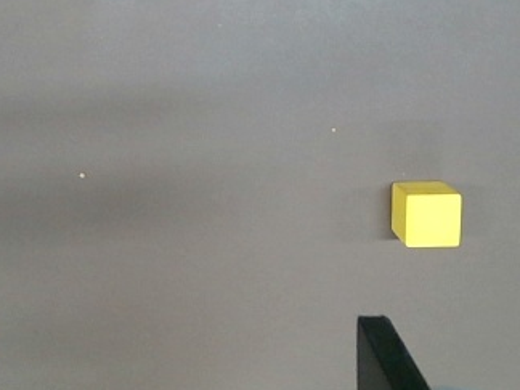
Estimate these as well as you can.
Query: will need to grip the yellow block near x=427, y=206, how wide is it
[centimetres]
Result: 6.0
